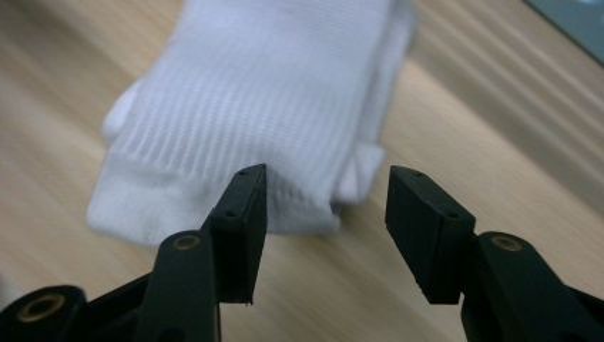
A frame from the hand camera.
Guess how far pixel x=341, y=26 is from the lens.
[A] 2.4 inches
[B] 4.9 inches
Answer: [B] 4.9 inches
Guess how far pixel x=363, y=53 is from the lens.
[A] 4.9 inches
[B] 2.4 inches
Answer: [A] 4.9 inches
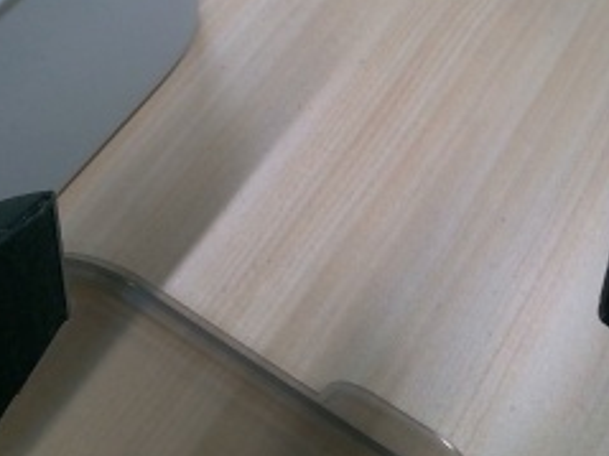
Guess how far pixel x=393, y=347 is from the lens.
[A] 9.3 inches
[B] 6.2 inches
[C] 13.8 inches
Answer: [B] 6.2 inches
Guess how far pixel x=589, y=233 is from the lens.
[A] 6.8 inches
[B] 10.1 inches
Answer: [A] 6.8 inches
